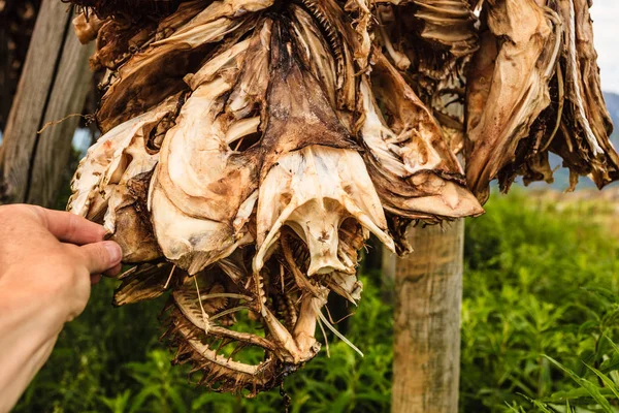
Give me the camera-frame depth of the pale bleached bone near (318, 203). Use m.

0.795 m

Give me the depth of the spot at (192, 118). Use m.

0.838 m

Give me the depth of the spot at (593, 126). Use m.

1.002 m

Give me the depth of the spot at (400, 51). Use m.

0.995 m

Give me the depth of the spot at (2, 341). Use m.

0.696 m

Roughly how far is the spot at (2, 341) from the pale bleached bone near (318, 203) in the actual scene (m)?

0.278 m

